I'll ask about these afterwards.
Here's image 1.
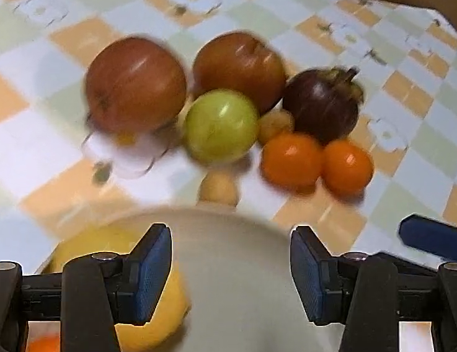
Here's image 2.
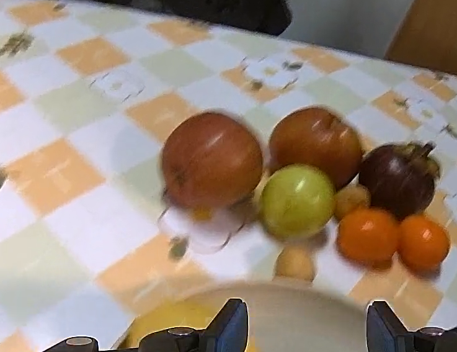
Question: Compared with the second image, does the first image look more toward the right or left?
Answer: right

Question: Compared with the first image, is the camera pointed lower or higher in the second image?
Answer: higher

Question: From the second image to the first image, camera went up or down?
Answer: down

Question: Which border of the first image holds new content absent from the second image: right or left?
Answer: right

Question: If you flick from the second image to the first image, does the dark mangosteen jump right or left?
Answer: left

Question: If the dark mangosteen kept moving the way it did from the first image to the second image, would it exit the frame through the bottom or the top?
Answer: the bottom

